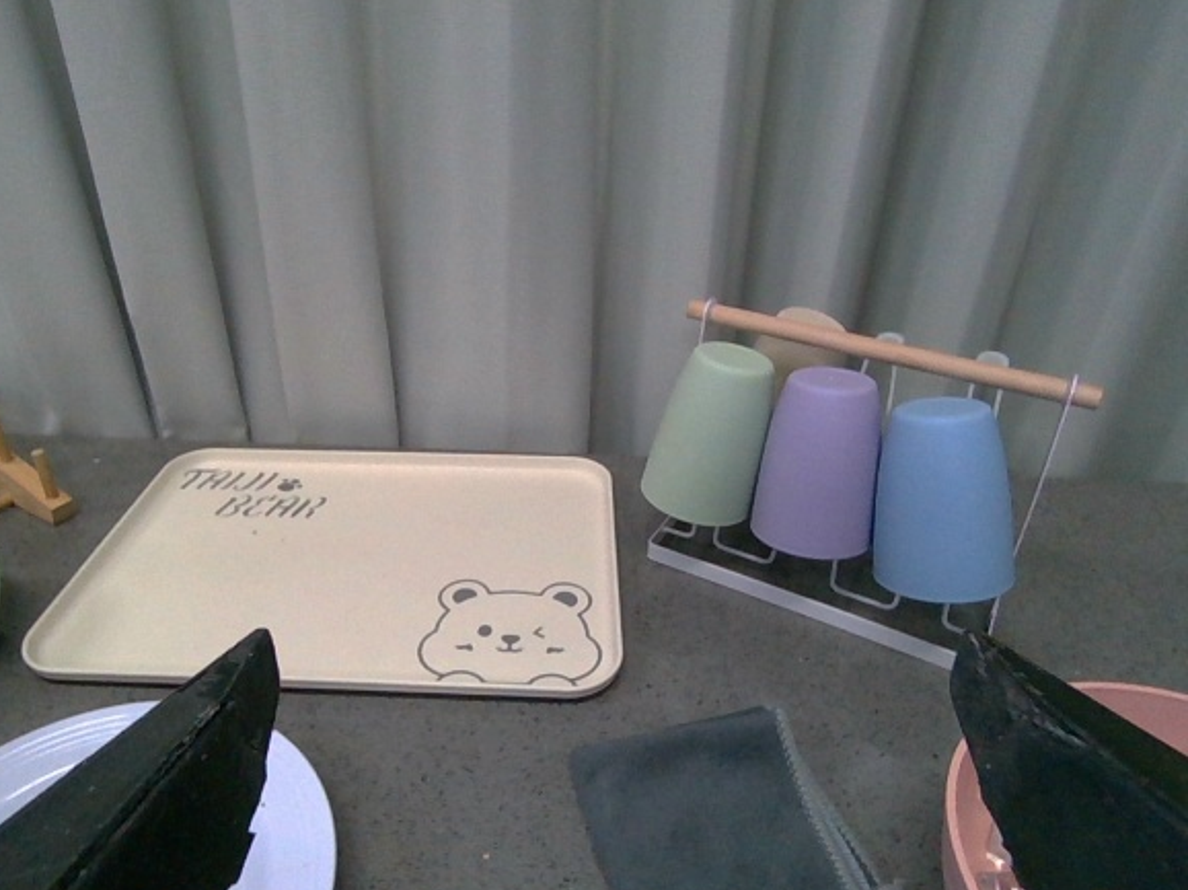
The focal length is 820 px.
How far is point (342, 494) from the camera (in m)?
0.682
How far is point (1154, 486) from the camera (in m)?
0.697
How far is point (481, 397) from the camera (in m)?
0.718
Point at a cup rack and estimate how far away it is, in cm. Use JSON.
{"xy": [724, 558], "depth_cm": 59.4}
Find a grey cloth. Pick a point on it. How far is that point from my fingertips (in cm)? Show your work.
Where the fingertips would meet: pixel (595, 650), depth ≈ 10.0 cm
Grey cloth: pixel (724, 847), depth ≈ 39.0 cm
Ahead = object depth - fingertip depth = 39.0 - 10.0 = 29.0 cm
Right of the fingertips ≈ 8.4 cm
Down from the fingertips ≈ 16.0 cm
Total distance = √(ahead² + right² + down²) = √(29.0² + 8.4² + 16.0²) = 34.2 cm
